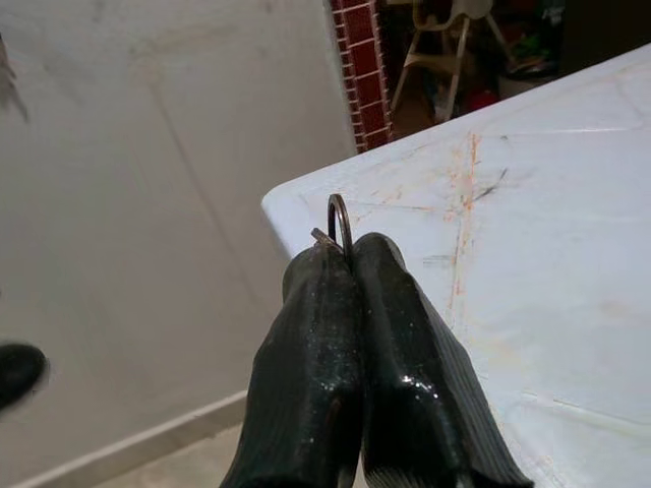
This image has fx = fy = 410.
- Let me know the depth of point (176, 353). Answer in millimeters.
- 879 millimeters
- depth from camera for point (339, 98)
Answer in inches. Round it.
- 30 inches
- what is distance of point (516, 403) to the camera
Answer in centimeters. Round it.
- 17 centimeters
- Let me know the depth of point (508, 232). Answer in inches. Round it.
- 10 inches
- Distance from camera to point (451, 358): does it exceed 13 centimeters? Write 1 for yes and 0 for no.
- 0
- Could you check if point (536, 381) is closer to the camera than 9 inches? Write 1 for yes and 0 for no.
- 1
